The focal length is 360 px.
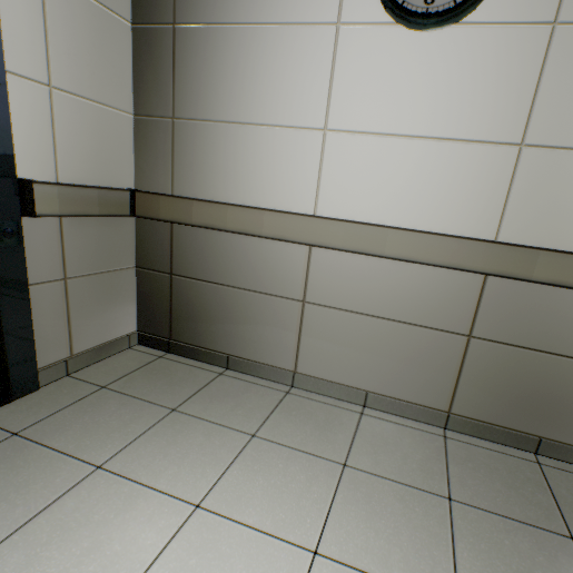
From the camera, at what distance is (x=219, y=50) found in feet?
7.15

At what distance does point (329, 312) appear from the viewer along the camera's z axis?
2.22 metres

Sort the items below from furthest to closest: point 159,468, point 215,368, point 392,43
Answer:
1. point 215,368
2. point 392,43
3. point 159,468

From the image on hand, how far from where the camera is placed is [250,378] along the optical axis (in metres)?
2.46

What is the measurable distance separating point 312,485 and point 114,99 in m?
2.46

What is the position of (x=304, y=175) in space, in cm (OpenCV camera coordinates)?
(11, -64, 212)

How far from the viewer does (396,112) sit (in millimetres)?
1885

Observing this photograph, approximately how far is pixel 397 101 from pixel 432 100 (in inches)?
6.7

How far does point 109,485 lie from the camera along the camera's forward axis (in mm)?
1484

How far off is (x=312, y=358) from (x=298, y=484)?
879 mm

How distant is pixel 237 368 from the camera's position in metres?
2.53

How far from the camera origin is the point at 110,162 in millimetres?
2369

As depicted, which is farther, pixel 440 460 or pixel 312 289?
pixel 312 289

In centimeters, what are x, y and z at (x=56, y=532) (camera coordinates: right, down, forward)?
(-81, 88, 127)

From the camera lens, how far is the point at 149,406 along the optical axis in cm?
205

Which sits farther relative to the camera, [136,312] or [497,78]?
[136,312]

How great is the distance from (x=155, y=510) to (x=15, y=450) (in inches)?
30.0

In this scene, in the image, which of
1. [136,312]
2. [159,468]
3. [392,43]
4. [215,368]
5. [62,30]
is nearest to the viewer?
[159,468]

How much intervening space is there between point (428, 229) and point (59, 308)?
7.14ft

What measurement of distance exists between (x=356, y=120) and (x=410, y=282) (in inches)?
36.6

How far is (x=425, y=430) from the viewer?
6.69 ft

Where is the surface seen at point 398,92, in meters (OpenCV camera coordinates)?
(0.59, -0.99, 1.87)

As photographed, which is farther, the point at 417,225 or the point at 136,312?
the point at 136,312
